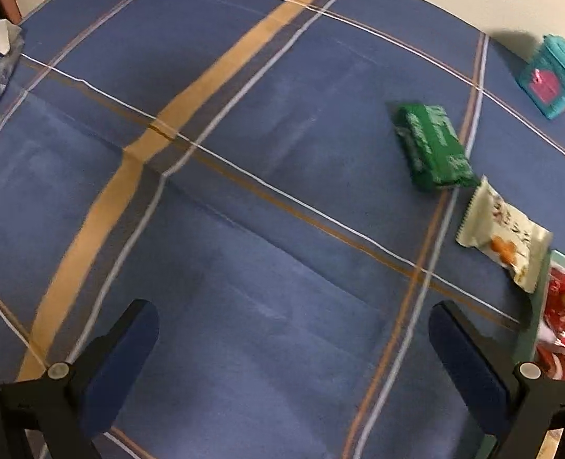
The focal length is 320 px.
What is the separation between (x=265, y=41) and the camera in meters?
0.278

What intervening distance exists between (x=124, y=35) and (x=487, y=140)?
40.0 cm

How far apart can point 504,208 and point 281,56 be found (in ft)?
0.794

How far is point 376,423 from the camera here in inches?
7.00

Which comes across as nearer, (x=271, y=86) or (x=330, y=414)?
(x=330, y=414)

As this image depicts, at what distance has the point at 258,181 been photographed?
0.228 m

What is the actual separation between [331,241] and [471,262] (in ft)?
0.379

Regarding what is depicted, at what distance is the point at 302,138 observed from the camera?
242 mm

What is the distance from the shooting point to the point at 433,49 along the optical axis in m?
0.295

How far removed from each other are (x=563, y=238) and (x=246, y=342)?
0.313 meters

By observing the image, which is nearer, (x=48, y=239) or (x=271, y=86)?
(x=48, y=239)

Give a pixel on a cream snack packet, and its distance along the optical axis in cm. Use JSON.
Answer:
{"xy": [504, 242], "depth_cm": 20.5}

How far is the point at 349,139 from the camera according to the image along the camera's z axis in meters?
0.245

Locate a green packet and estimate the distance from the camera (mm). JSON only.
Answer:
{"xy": [433, 144], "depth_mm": 222}

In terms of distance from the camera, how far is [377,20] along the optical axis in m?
0.304

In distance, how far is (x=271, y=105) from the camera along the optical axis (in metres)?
0.251

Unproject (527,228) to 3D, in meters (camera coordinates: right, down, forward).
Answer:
(0.206, 0.002, 0.212)

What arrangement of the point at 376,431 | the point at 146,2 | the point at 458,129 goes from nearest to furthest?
the point at 376,431 < the point at 458,129 < the point at 146,2

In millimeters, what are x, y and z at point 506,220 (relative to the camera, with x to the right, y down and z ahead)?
(179, -5, 211)

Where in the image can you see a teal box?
(553, 82)
